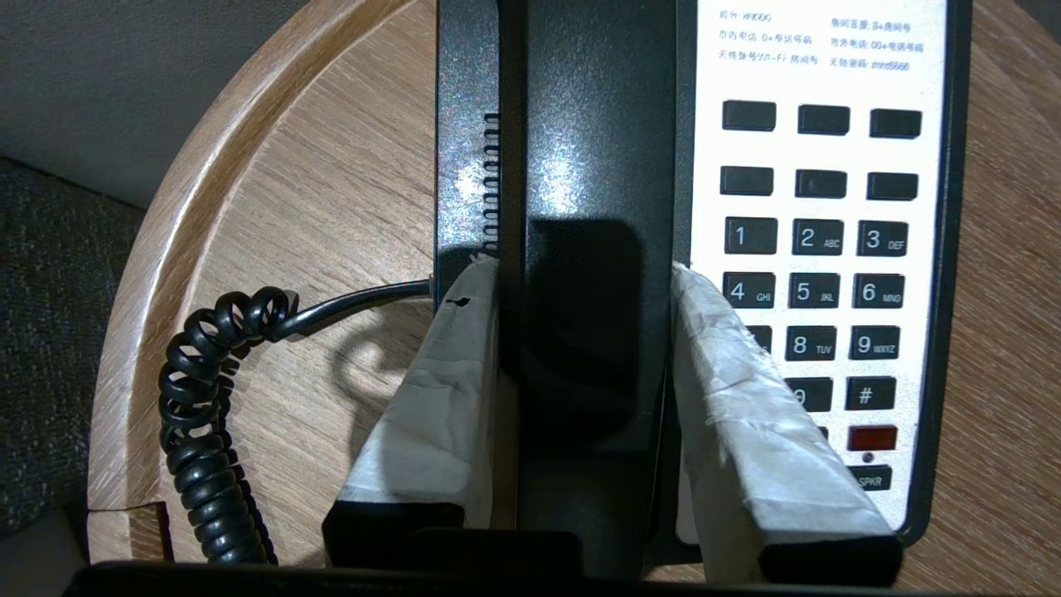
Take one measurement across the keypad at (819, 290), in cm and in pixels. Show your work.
Real size ≈ 1.5 cm
Edges: (789, 290), (839, 290)
Size in the image = 839 − 789 = 50 px
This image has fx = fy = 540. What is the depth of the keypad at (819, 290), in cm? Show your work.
Depth = focal length × real size ÷ size in the image = 540 × 1.5 ÷ 50 = 16.2 cm
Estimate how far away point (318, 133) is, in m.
0.185
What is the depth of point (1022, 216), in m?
0.219
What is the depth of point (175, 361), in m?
0.163
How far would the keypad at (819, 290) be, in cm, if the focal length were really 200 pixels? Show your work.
Depth = focal length × real size ÷ size in the image = 200 × 1.5 ÷ 50 = 6.0 cm
